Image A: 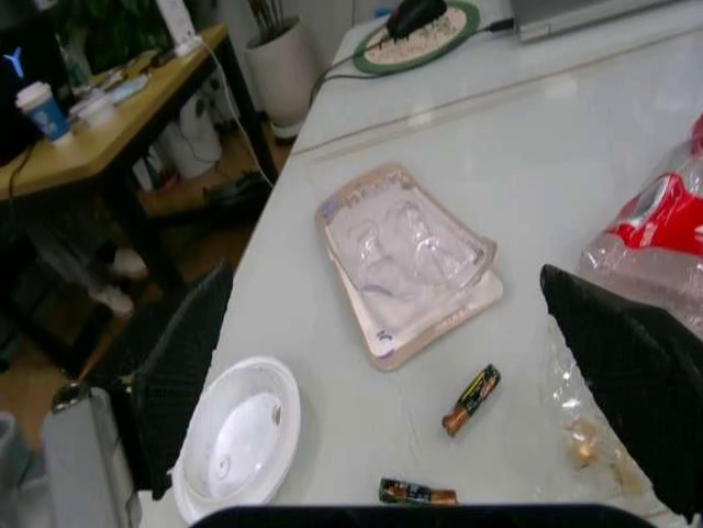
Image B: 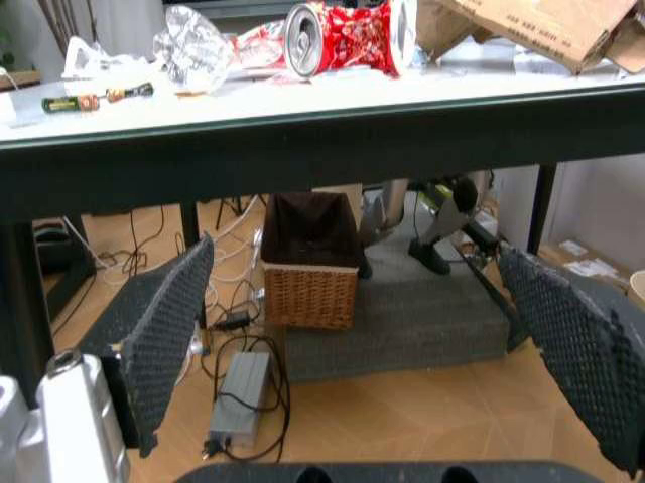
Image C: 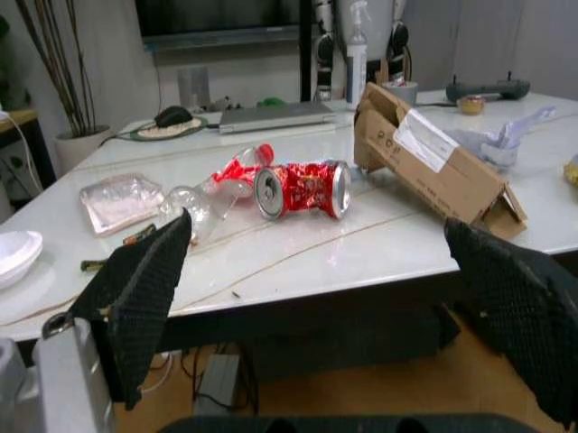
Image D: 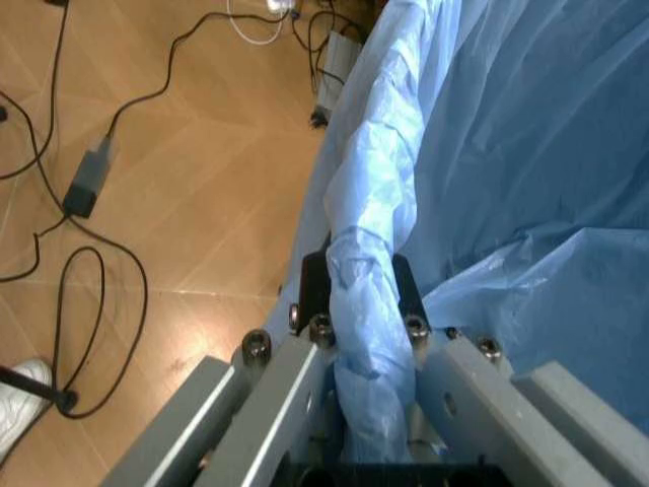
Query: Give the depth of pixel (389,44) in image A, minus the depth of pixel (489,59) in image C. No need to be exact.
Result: -0.77 m
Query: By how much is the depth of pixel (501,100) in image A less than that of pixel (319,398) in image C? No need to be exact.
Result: 0.69 m
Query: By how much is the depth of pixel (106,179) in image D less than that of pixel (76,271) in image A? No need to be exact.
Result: 0.72 m
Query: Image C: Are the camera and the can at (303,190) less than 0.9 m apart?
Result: Yes
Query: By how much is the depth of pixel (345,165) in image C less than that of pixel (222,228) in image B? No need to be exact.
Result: 1.62 m
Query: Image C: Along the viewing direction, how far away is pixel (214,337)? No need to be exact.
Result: Around 0.29 m
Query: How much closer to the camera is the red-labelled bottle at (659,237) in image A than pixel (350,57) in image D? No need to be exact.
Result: 0.91 m
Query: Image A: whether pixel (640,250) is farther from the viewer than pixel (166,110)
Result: No
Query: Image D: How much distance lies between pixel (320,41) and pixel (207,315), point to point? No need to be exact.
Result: Around 0.81 m
